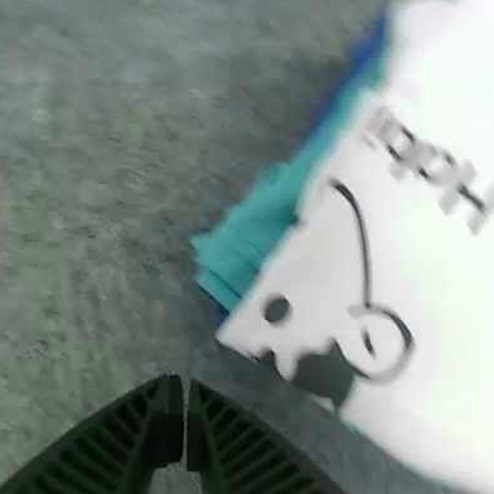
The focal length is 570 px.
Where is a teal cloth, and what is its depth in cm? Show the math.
Position in the image: (232, 252)
Edges: (203, 286), (384, 54)
Apparent size = sqrt((384 - 203)^2 + (286 - 54)^2) = 294 px
True size ≈ 11.8 cm
Distance = focal length * true size / apparent size = 570 * 11.8 / 294 = 22.9 cm
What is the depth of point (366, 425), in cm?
19.6
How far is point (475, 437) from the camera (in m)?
0.193
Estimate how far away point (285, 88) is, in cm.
27.0
